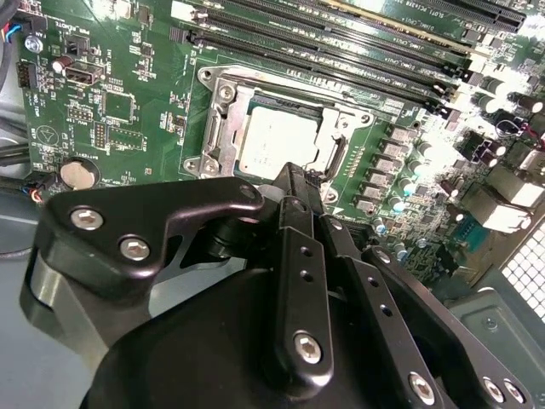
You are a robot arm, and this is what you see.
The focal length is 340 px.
Report the depth value at the motherboard at 128,94. -> Roughly 18.7 centimetres.
Which is at less depth: the spot at 403,223 or the spot at 196,151? -> The spot at 196,151, I think.
Next: the spot at 93,122 or the spot at 127,23, which is closer to the camera? -> The spot at 127,23 sits closer.
